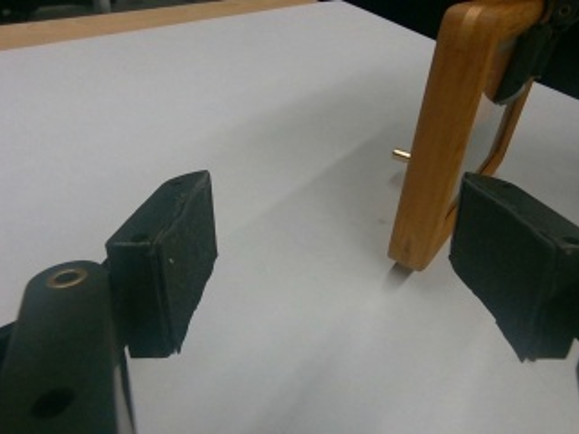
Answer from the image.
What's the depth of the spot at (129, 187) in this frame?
The depth is 9.0 inches.

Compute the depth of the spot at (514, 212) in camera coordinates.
It's about 3.2 inches away.

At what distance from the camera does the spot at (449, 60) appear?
I'd estimate 6.0 inches.

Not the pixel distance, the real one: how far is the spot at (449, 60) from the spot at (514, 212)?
About 3.7 inches, straight-line.

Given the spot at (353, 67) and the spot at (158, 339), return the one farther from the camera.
Probably the spot at (353, 67).

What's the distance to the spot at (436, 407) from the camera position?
Approximately 6.3 inches.

